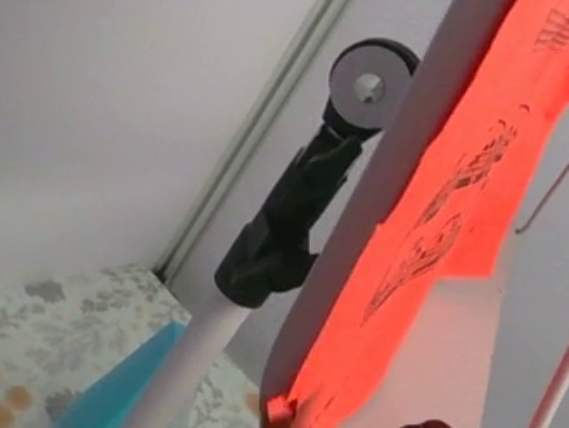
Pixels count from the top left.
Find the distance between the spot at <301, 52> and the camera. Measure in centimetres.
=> Close to 99.2 cm.
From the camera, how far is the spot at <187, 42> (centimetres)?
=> Its depth is about 81.4 cm.
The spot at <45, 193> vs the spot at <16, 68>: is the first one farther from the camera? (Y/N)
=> Y
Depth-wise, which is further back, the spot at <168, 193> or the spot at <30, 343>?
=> The spot at <168, 193>, by depth.
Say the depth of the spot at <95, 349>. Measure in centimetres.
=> 88.2 cm from the camera.
